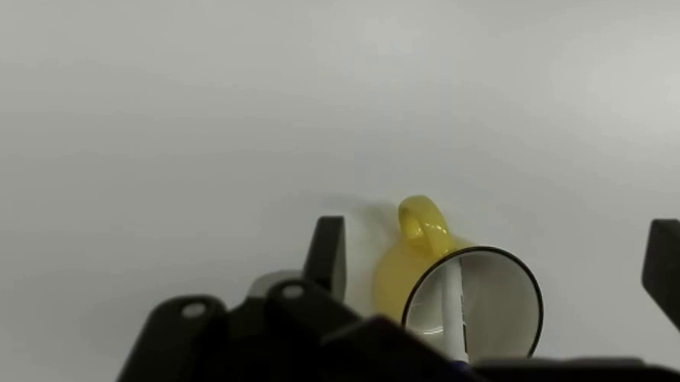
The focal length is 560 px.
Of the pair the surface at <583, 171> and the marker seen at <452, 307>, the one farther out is the surface at <583, 171>.
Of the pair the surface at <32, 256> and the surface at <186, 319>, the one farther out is the surface at <32, 256>.
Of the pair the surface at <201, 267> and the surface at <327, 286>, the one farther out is the surface at <201, 267>.
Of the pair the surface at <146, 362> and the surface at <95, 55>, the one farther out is the surface at <95, 55>.
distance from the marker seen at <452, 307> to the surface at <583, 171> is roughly 17.2 centimetres
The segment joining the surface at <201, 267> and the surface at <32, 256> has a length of 9.9 centimetres.
